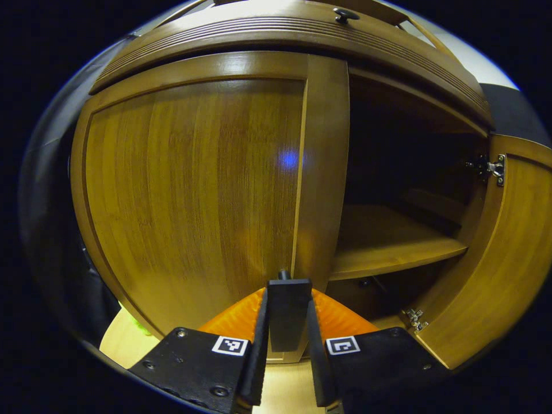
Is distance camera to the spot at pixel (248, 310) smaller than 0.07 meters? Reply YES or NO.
NO
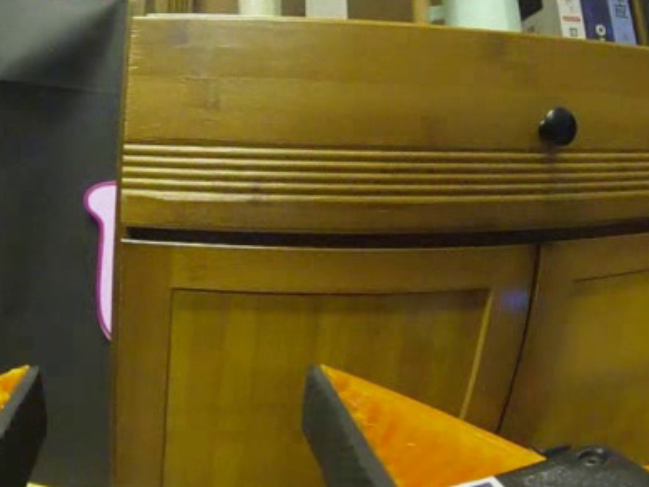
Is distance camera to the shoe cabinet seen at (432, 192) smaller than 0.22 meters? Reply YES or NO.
NO
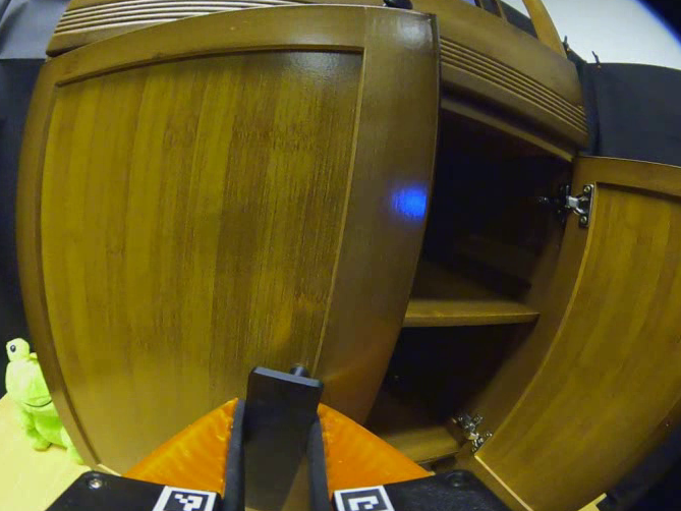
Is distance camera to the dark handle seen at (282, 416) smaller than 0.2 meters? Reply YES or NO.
YES
